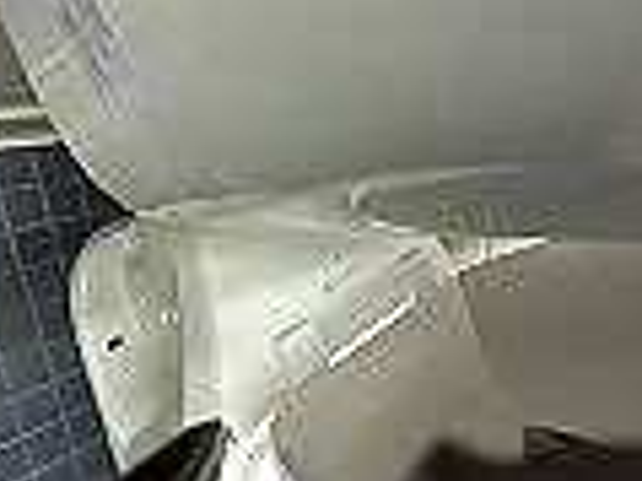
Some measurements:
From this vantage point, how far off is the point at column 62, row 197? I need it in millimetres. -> It's roughly 656 millimetres from the lens.
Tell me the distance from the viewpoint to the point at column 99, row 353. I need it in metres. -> I'd say 0.635 metres.
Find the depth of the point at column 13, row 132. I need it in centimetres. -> 60.0 centimetres or so.
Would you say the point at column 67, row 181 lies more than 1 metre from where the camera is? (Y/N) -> N
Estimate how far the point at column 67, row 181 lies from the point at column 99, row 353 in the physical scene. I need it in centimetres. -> That's roughly 24.9 centimetres.
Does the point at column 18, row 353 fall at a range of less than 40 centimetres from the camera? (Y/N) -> N
